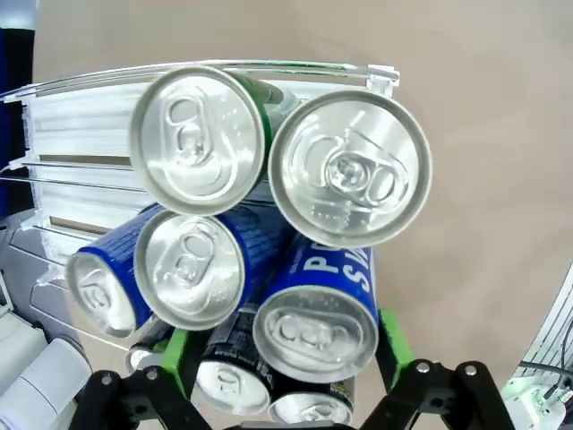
From the lens, the blue can at [315, 309] is about 12.8cm away.
From the lens, the point at [416, 343] is about 29.7cm away.
From the lens, the point at [506, 199] is about 22.6cm away.
From the lens, the point at [333, 397] is about 16.5cm away.
From the lens, the point at [372, 21] is about 19.1cm away.
From the lens, the point at [35, 370] is about 152.6cm away.
Measured in 3D, the distance from the point at [372, 21] to the blue can at [315, 309] is 19.6cm.
Measured from the camera, the point at [86, 182] is 27.8cm away.
